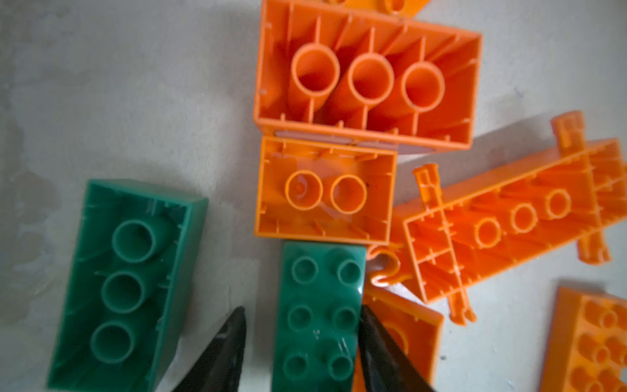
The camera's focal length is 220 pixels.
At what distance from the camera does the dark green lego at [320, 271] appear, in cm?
The depth is 8.1 cm.
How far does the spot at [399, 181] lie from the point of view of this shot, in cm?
About 10.2 cm from the camera.
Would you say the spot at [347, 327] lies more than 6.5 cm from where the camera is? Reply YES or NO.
YES
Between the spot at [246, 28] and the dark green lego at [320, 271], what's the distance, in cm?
I'd say 9.7 cm.
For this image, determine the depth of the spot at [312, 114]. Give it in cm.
That's 6.3 cm.
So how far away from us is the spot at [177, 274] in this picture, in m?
Its depth is about 0.072 m.
